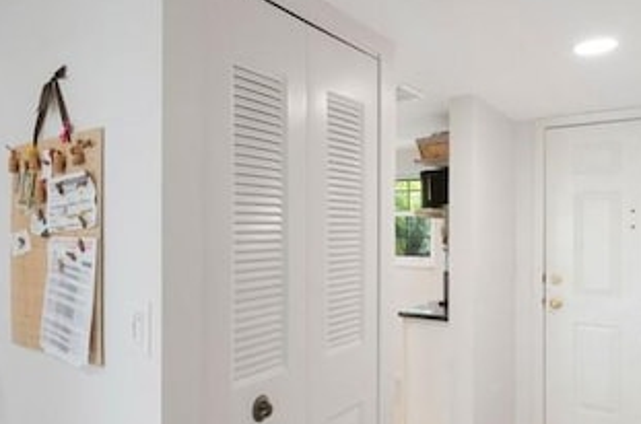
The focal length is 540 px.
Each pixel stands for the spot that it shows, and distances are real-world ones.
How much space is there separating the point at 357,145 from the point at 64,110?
102 centimetres

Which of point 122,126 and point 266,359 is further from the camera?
point 266,359

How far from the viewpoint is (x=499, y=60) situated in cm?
253

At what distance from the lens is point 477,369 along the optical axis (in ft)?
10.4

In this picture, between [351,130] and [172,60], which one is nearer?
[172,60]

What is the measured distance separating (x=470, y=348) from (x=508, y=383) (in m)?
0.77

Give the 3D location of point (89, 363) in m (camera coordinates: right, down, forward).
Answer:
(-0.58, 0.38, 1.28)

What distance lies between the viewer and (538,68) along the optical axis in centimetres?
267

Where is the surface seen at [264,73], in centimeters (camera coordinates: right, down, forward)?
(-17, -39, 152)

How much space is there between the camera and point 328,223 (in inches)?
71.8

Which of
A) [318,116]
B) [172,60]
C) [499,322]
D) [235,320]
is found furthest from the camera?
[499,322]

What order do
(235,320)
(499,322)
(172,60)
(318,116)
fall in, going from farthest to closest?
(499,322) > (318,116) > (235,320) > (172,60)

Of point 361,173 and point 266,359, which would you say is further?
point 361,173

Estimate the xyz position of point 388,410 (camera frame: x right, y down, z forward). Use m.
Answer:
(0.26, 0.80, 2.19)

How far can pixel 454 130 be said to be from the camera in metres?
3.20

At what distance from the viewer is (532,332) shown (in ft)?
12.3

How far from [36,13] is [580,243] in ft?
10.9

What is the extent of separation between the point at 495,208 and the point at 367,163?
1.69 metres

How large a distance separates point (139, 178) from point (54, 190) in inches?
14.5

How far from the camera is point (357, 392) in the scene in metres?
1.98

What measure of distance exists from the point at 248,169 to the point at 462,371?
86.0 inches

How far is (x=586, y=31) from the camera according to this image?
219 cm

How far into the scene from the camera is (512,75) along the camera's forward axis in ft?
9.04
